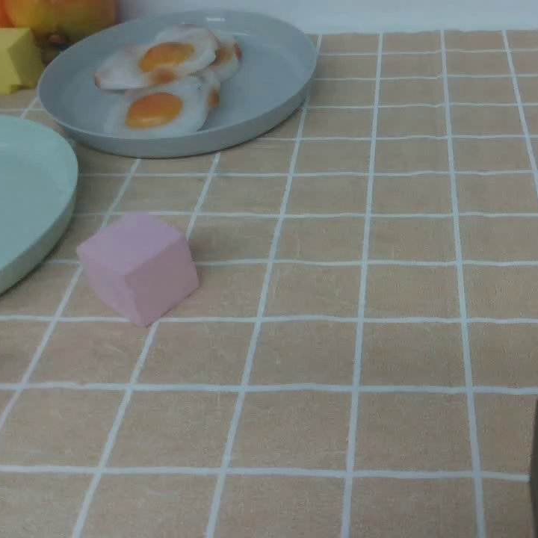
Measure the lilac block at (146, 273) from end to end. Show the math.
Physical size: about 4.7 cm
Opposite edges: (110, 224), (171, 307)
Apparent size = sqrt((171 - 110)^2 + (307 - 224)^2) = 103 px
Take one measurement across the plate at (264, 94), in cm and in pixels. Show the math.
Physical size: about 18.1 cm
Opposite edges: (44, 107), (316, 62)
Apparent size = sqrt((316 - 44)^2 + (107 - 62)^2) = 276 px
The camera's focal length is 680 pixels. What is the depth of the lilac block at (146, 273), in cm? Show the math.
Distance = focal length * physical size / apparent size = 680 * 4.7 / 103 = 31.0 cm
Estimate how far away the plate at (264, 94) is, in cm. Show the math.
Distance = focal length * physical size / apparent size = 680 * 18.1 / 276 = 44.6 cm
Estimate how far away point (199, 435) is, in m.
0.273
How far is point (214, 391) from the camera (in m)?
0.288
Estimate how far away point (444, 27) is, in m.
0.543
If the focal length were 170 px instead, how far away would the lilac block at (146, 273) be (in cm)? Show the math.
Distance = focal length * physical size / apparent size = 170 * 4.7 / 103 = 7.8 cm
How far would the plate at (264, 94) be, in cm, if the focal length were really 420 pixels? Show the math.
Distance = focal length * physical size / apparent size = 420 * 18.1 / 276 = 27.5 cm
